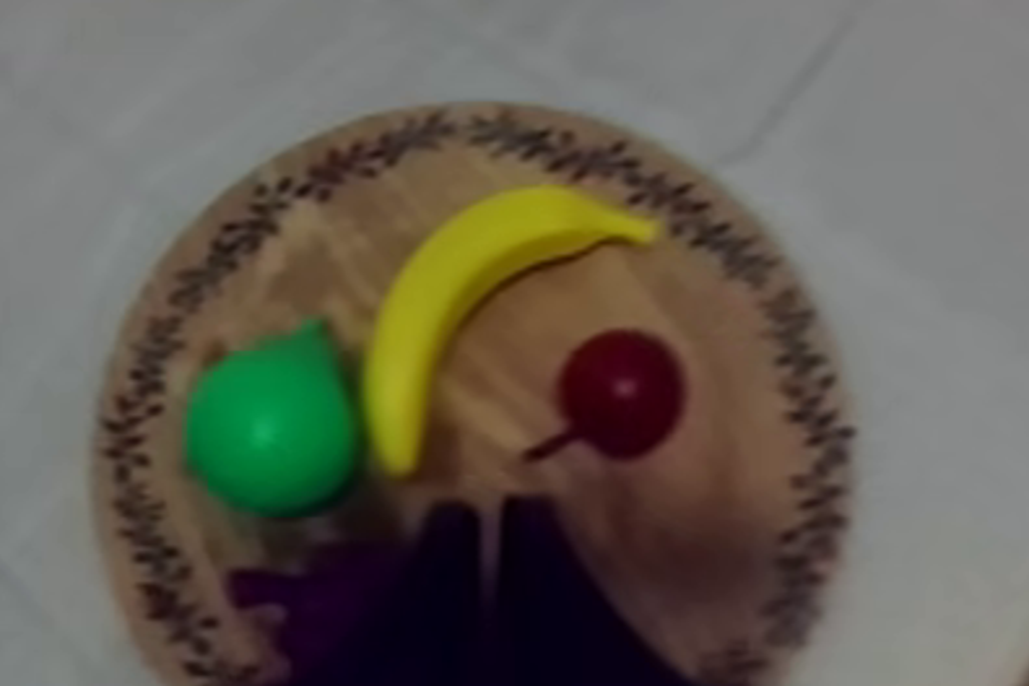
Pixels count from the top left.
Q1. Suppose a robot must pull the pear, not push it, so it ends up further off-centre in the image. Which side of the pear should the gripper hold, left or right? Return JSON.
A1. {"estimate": "left"}

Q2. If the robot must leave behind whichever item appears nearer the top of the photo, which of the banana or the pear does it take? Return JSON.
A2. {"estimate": "the pear"}

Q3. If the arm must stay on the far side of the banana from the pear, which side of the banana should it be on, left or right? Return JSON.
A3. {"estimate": "right"}

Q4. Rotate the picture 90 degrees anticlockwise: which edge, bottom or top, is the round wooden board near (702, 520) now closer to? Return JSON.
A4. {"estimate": "top"}

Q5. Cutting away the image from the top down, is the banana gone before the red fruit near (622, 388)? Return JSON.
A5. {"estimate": "yes"}

